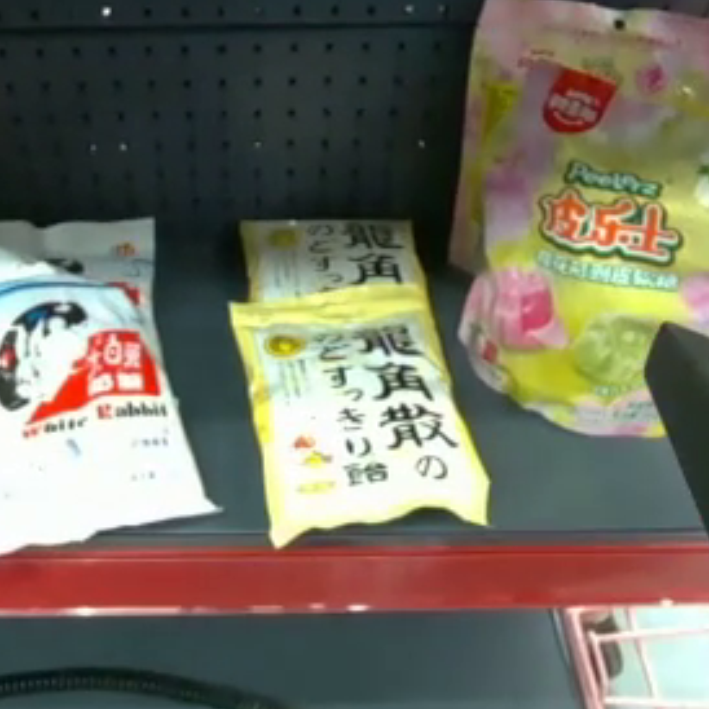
Q1. Let me know whether the yellow candy bag at (373, 410) exceeds 30 cm in width. Reply YES or NO.
A1. NO

Q2. Camera-to-yellow candy bag at (373, 410) range?
A2. 48.5 cm

